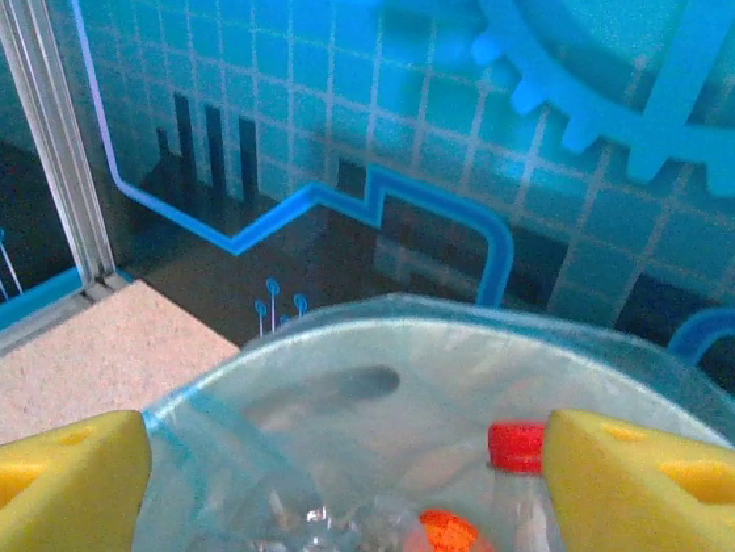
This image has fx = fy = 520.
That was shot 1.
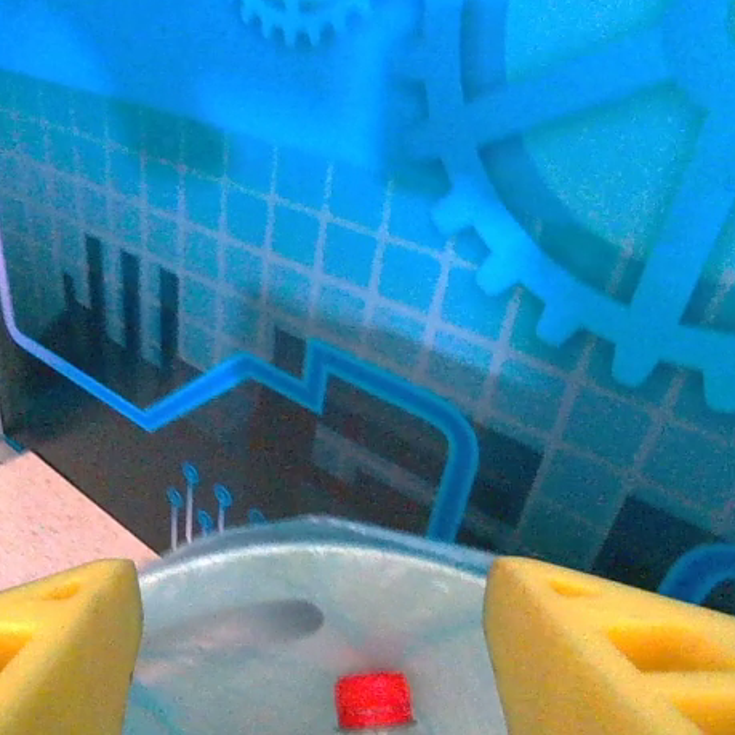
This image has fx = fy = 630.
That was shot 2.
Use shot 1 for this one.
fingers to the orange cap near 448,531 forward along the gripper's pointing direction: 11.3 centimeters
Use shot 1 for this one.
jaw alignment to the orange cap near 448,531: right 5.8 centimeters, down 19.1 centimeters
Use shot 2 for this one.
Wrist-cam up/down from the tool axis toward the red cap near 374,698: down
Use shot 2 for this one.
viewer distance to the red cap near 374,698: 24.4 centimeters
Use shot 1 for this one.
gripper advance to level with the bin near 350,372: 12.6 centimeters
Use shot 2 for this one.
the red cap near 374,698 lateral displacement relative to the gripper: right 2.6 centimeters
